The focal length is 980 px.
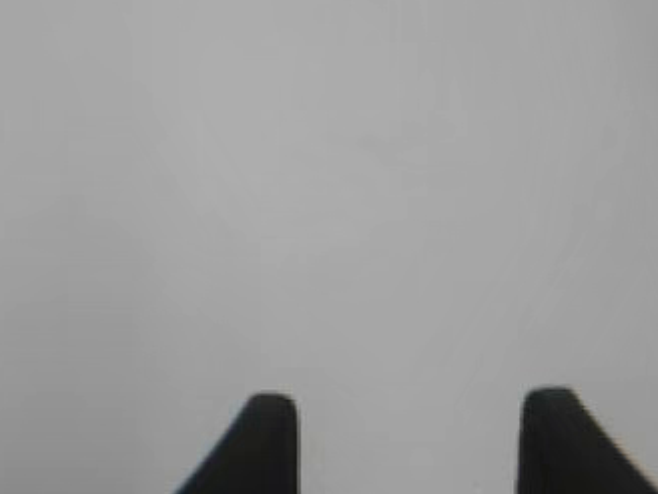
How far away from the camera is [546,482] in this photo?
10.2 centimetres

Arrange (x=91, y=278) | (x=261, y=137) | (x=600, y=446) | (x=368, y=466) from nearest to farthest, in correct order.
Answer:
(x=600, y=446)
(x=368, y=466)
(x=91, y=278)
(x=261, y=137)

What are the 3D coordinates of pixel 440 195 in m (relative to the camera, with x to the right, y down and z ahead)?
(0.051, -0.023, 0.446)

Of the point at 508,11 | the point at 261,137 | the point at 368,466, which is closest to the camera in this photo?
the point at 368,466

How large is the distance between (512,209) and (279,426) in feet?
1.14

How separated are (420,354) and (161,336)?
0.10 metres

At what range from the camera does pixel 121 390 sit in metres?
0.38

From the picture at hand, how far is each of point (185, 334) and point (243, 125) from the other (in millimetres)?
119

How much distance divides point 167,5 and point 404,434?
0.900ft

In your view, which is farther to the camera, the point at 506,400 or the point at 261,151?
the point at 261,151

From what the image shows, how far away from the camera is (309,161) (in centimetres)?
45.7

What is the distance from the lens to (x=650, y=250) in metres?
0.43

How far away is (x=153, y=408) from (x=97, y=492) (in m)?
0.04

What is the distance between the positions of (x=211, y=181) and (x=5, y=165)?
0.09m

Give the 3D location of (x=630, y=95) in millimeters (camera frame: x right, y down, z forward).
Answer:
(155, -77, 494)

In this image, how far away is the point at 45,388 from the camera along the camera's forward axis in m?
0.38

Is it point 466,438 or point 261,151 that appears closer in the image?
point 466,438

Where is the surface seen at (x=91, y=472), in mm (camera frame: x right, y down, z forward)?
(-83, 78, 360)

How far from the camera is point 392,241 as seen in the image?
1.405 ft

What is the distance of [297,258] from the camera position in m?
0.42

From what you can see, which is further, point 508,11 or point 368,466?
point 508,11

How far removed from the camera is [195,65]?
0.49m

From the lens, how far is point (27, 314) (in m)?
0.40
